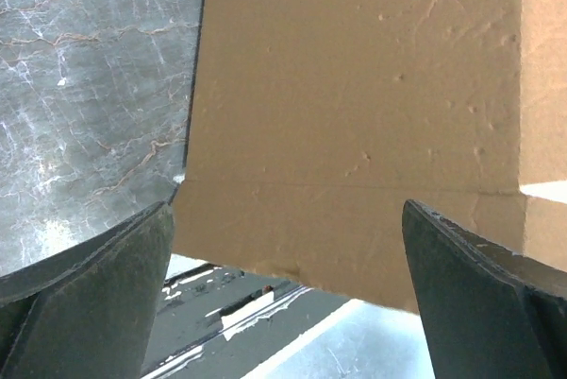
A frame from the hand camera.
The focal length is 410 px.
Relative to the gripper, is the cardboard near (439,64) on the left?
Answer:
No
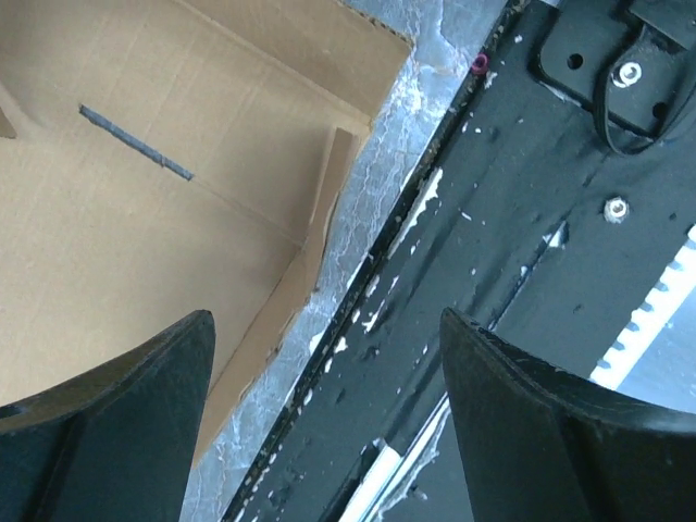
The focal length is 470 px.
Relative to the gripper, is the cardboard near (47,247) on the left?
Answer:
Yes
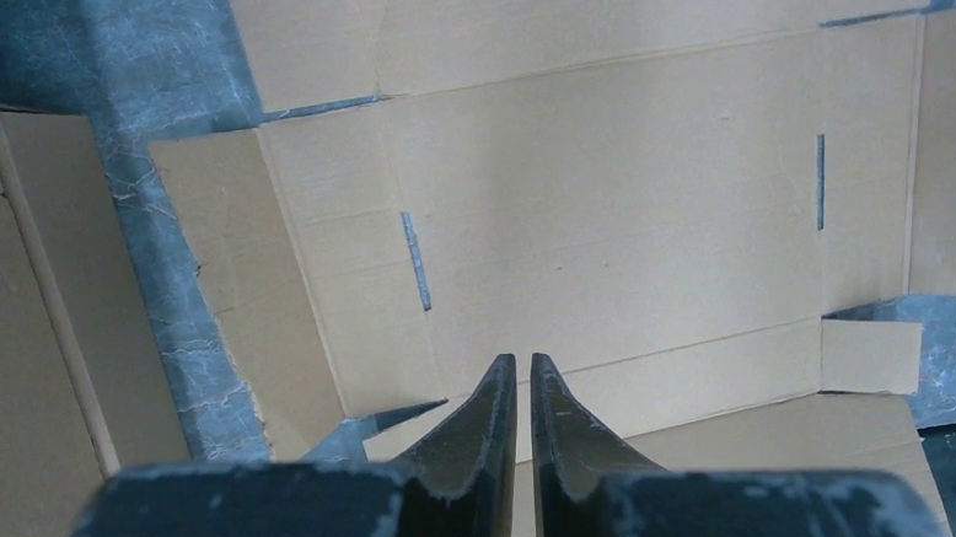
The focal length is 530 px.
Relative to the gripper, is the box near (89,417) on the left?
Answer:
Yes
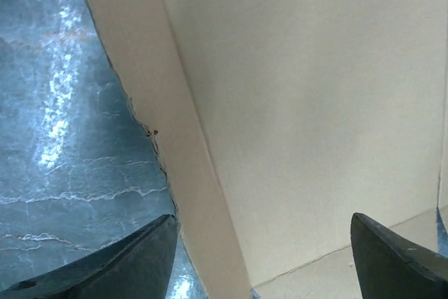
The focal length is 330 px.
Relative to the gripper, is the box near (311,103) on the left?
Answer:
No
